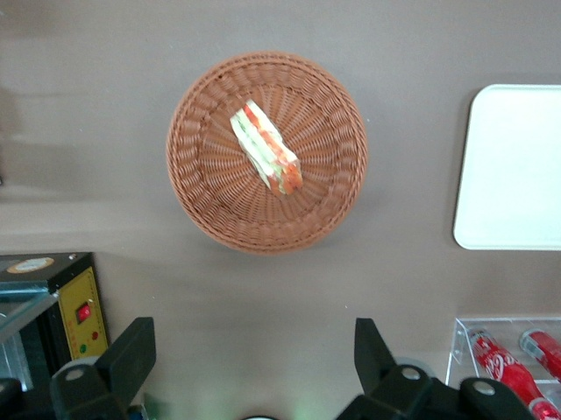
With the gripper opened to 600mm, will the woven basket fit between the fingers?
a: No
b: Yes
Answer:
b: Yes
